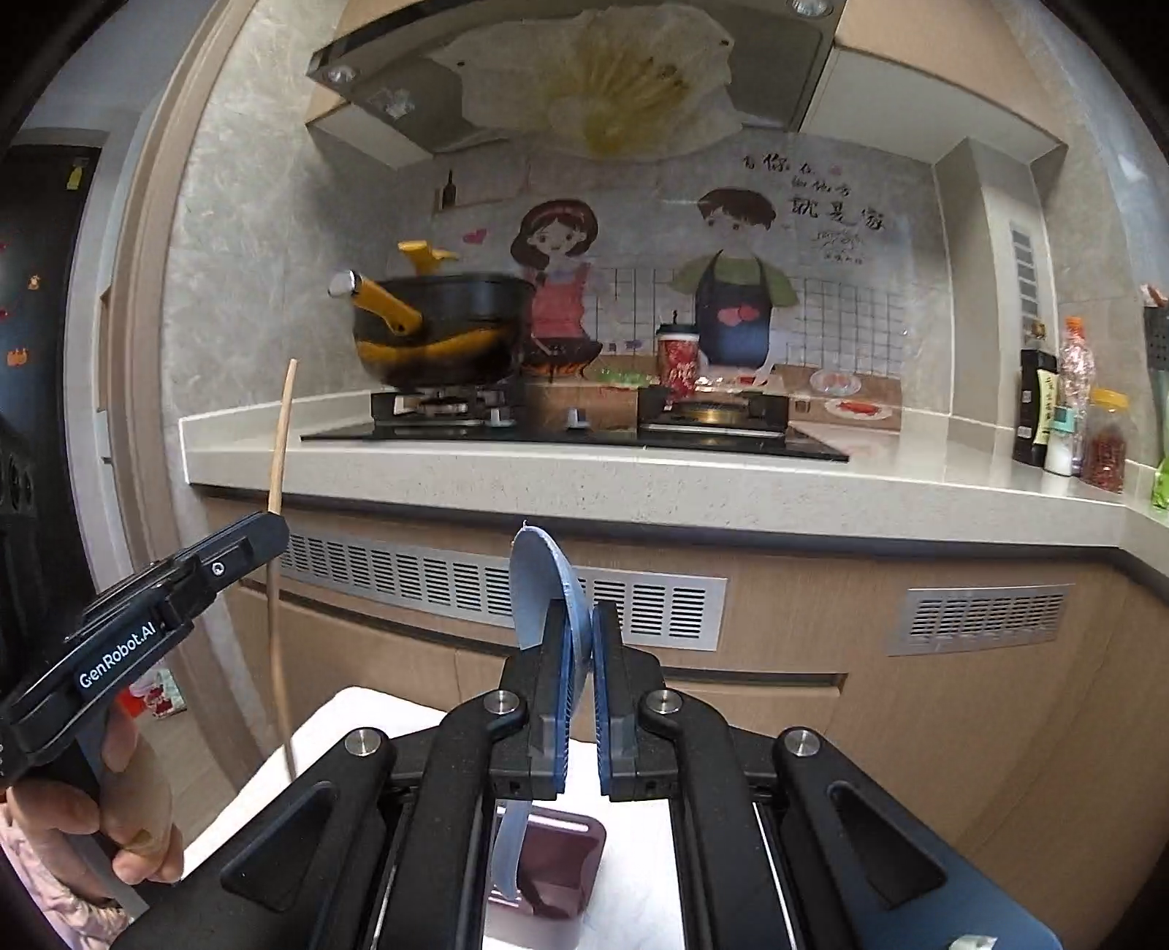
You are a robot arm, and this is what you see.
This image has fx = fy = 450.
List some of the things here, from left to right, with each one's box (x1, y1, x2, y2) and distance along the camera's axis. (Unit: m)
1. black gas stove: [301, 387, 848, 462], 0.567 m
2. black yellow cooking pot: [329, 242, 535, 391], 0.565 m
3. spice jar: [655, 322, 699, 400], 0.802 m

